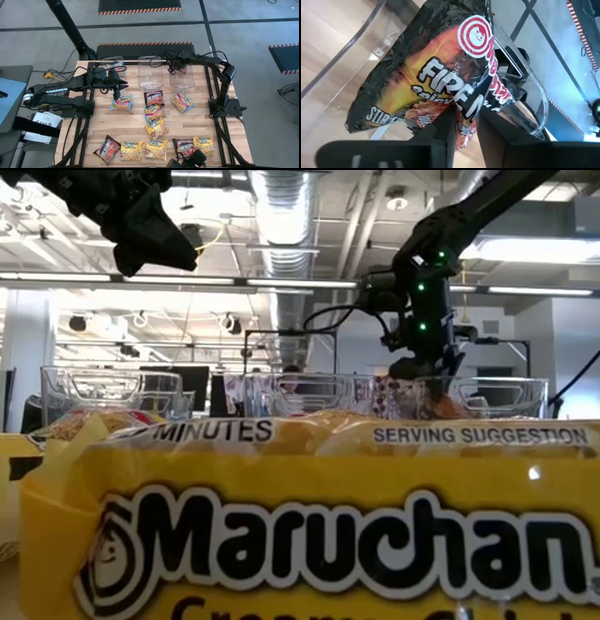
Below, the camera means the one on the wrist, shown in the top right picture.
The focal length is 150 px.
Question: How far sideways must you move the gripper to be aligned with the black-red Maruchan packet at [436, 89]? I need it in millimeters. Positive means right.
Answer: -20

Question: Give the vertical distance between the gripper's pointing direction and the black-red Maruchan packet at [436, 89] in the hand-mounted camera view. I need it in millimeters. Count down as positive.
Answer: -21

